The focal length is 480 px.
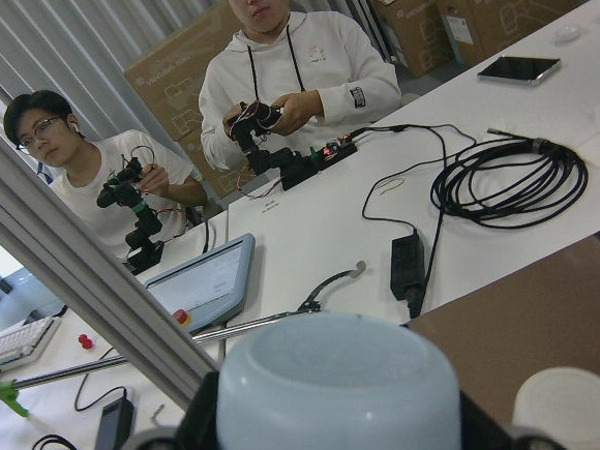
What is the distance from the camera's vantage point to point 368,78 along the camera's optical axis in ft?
4.544

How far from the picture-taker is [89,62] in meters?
3.043

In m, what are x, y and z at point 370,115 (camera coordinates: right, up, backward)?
(0.201, 0.311, -1.367)

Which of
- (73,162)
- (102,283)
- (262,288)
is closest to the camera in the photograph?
(102,283)

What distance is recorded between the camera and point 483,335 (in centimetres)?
51.6

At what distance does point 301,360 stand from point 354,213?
2.722 feet

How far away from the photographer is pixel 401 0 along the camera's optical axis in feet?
8.984

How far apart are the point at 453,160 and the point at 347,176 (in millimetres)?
240

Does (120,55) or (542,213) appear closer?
(542,213)

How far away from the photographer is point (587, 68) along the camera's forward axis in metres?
0.903

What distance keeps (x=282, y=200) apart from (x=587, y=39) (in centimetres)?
71.2

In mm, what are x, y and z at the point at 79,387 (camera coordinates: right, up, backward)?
(-438, -322, -948)

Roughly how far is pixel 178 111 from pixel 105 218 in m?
1.466

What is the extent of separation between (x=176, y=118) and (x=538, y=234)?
8.197ft

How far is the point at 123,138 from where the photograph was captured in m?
1.526

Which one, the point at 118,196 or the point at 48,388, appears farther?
the point at 118,196

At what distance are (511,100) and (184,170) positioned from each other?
1026 millimetres

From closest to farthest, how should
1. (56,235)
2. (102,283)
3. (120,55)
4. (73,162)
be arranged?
(56,235), (102,283), (73,162), (120,55)

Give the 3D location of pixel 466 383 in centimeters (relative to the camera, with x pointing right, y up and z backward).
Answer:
(16.6, -15.8, -48.7)

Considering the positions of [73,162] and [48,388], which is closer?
[48,388]

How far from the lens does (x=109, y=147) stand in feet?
4.897

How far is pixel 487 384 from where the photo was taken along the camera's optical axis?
47.6 cm

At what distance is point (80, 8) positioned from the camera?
9.452 ft
